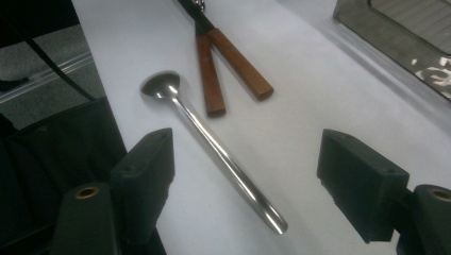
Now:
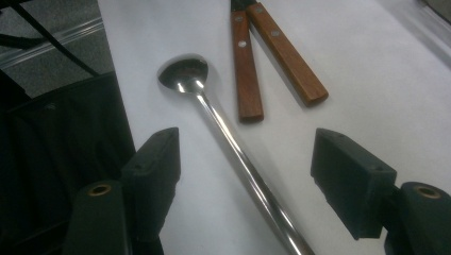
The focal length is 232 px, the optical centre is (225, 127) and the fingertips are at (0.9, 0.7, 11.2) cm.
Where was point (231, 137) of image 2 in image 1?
[203, 129]
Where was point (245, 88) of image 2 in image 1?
[210, 91]
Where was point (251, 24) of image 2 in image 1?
[212, 44]
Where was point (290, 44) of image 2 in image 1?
[243, 56]
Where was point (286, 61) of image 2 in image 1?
[240, 68]
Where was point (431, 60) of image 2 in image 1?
[347, 59]
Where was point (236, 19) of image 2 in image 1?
[200, 42]
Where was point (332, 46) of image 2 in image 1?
[274, 55]
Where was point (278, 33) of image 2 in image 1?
[232, 49]
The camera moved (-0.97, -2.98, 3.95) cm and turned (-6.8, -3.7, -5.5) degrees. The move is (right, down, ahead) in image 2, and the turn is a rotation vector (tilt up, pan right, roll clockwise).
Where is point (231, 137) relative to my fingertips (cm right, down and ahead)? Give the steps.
Match in image 1: (203, 129)
Lens distortion: small
With the camera's turn undone = (203, 129) rotated by (6.8, 3.7, 5.5) degrees = (219, 100)
Disparity in y = 100 − 137 = -37 px
Pixels from centre = 100 − 127 = -27 px
Depth = (focal length × move down − pixels from centre × move ahead) / disparity = (232 × (-2.98) − (-27) × 3.95) / (-37) = (-691.36 − (-106.65)) / (-37) = -584.71 / (-37) = 15.8 cm
Right of the camera = (x − centre x) × depth / focal length = (231 − 225) × 15.8 / 232 = 0.4 cm
Down from the camera = (y − centre y) × depth / focal length = (137 − 127) × 15.8 / 232 = 0.7 cm
Offset = (right, down, depth) − fingertips = (0.4, 0.7, 15.8) − (0.9, 0.7, 11.2) = (-0.5, 0.0, 4.6) cm
Between the fingers? no
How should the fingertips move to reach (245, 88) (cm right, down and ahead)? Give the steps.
Match in image 1: (210, 91)
Lens distortion: small
With the camera's turn undone = (210, 91) rotated by (6.8, 3.7, 5.5) degrees = (230, 62)
Disparity in y = 62 − 88 = -26 px
Pixels from centre = 62 − 127 = -65 px
Depth = (focal length × move down − pixels from centre × move ahead) / disparity = (232 × (-2.98) − (-65) × 3.95) / (-26) = (-691.36 − (-256.75)) / (-26) = -434.61 / (-26) = 16.7 cm
Right of the camera = (x − centre x) × depth / focal length = (245 − 225) × 16.7 / 232 = 1.4 cm
Down from the camera = (y − centre y) × depth / focal length = (88 − 127) × 16.7 / 232 = -2.8 cm
Offset = (right, down, depth) − fingertips = (1.4, -2.8, 16.7) − (0.9, 0.7, 11.2) = (0.5, -3.5, 5.5) cm
Between the fingers? no
